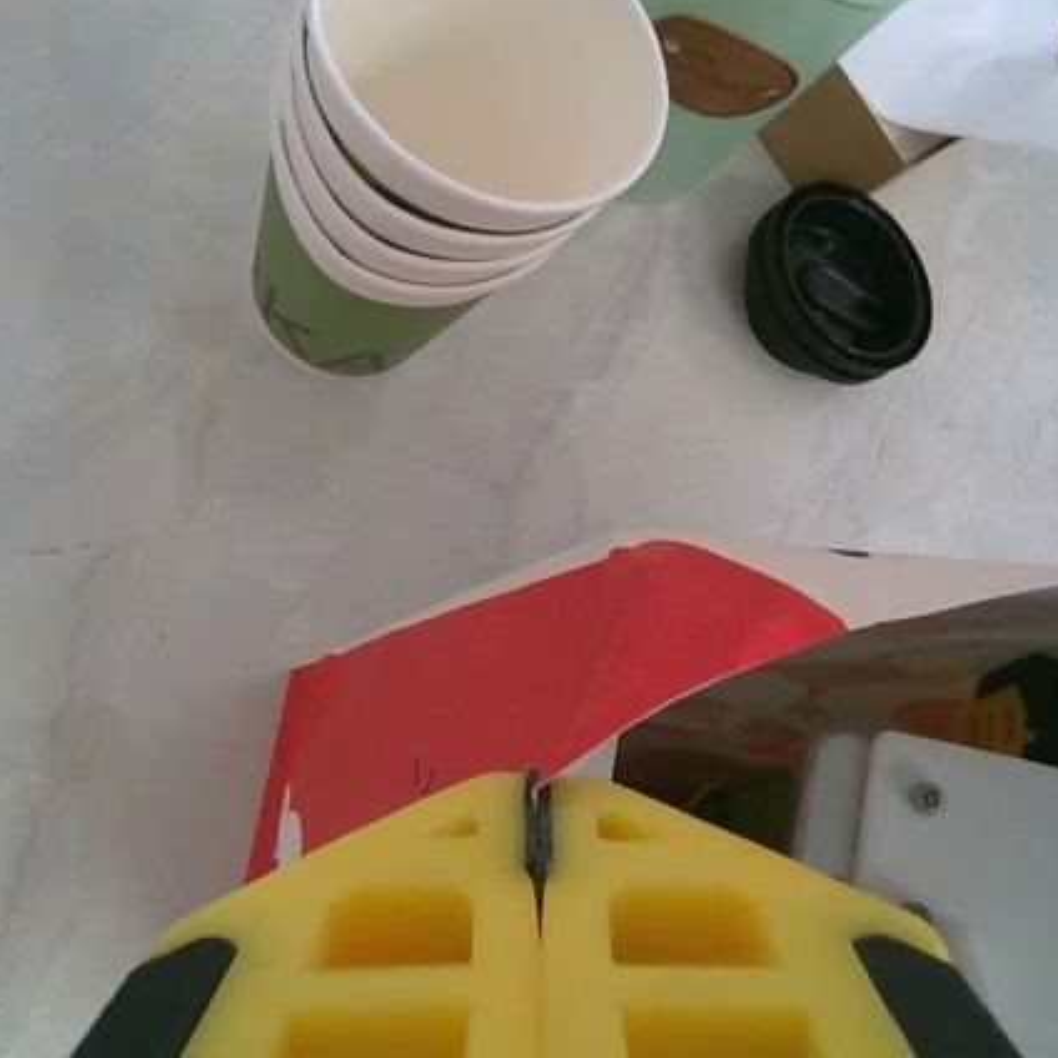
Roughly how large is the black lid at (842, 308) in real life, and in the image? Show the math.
Actual span ≈ 8.6 cm
Edge pixels: (793, 193), (871, 377)
Span in pixels = sqrt((871 - 793)^2 + (377 - 193)^2) = 200 px
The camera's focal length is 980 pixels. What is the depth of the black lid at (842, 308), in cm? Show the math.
Distance = focal length * actual span / span in pixels = 980 * 8.6 / 200 = 42.1 cm
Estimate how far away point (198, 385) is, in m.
0.331
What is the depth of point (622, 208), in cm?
42.6
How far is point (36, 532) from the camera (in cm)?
29.9
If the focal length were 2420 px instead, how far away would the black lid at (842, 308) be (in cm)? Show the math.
Distance = focal length * actual span / span in pixels = 2420 * 8.6 / 200 = 104.1 cm
